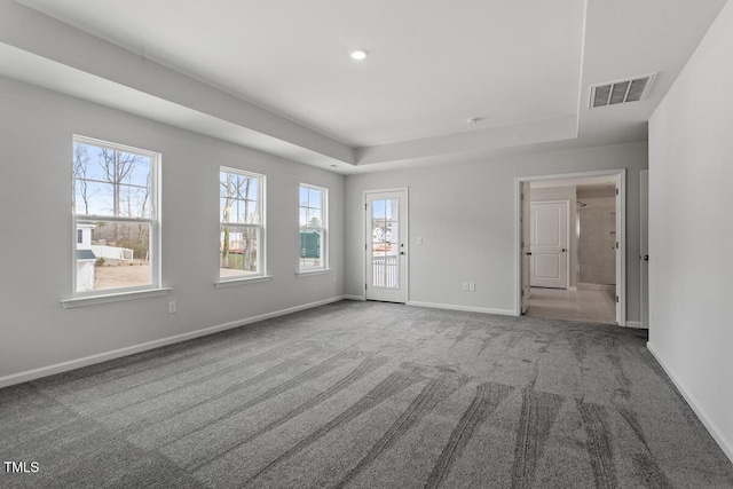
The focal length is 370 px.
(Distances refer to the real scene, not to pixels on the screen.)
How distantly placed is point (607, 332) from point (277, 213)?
463cm

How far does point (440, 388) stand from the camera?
2820mm

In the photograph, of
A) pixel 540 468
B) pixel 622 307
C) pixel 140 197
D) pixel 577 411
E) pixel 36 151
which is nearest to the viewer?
pixel 540 468

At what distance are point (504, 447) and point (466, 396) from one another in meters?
0.65

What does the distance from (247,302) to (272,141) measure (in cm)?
216

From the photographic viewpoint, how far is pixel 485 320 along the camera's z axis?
5184mm

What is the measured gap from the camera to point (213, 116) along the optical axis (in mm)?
3729

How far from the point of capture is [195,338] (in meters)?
4.23

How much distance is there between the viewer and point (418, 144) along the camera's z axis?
5621 mm

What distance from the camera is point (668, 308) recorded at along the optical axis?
3148 mm

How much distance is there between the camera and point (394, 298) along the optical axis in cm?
655

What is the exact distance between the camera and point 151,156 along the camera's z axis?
390cm

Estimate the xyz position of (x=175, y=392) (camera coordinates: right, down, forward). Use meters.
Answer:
(-1.43, 1.11, 2.76)

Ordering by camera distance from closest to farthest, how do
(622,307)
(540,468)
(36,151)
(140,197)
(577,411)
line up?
(540,468), (577,411), (36,151), (140,197), (622,307)

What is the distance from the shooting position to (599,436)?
6.98ft

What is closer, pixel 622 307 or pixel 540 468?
pixel 540 468

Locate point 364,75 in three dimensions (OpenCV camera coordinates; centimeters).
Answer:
(-2, -161, 348)

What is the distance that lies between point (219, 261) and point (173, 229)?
0.72m

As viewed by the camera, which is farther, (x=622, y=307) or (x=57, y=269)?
(x=622, y=307)

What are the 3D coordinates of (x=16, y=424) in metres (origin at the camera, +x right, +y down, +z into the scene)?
(-2.16, 1.11, 2.27)

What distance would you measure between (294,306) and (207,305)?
1589 mm

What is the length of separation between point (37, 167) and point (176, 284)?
5.37ft

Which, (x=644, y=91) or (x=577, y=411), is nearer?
(x=577, y=411)
